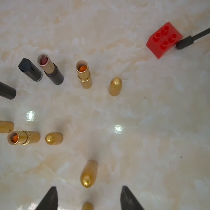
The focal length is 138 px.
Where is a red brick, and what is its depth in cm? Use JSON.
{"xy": [163, 40], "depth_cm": 21.5}
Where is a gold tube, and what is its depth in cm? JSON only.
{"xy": [83, 74], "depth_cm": 17.9}
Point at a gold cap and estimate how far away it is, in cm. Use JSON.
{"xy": [115, 86], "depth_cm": 19.9}
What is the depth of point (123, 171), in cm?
21.4
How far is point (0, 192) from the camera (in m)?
0.23
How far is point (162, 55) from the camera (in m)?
0.22
